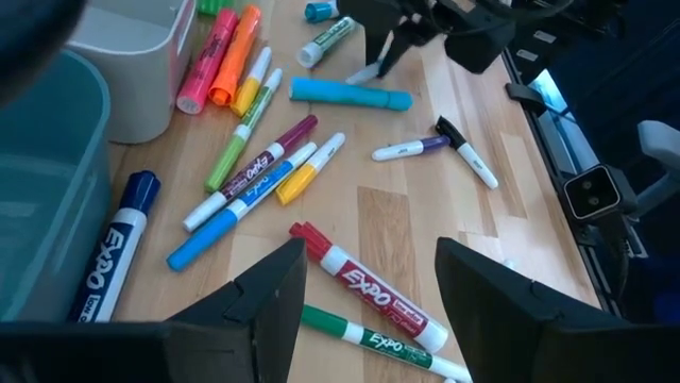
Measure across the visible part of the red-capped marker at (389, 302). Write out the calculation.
Physical size ≈ 12.2 cm
Edge pixels: (291, 226), (443, 344)
Apparent size = sqrt((443 - 291)^2 + (344 - 226)^2) = 192 px
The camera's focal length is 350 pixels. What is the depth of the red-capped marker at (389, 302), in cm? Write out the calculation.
Depth = focal length * physical size / apparent size = 350 * 12.2 / 192 = 22.2 cm
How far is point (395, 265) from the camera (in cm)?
25.1
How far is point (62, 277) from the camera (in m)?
0.14
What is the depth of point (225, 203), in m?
0.23
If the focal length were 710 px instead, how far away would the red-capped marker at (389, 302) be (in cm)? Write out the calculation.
Depth = focal length * physical size / apparent size = 710 * 12.2 / 192 = 45.1 cm
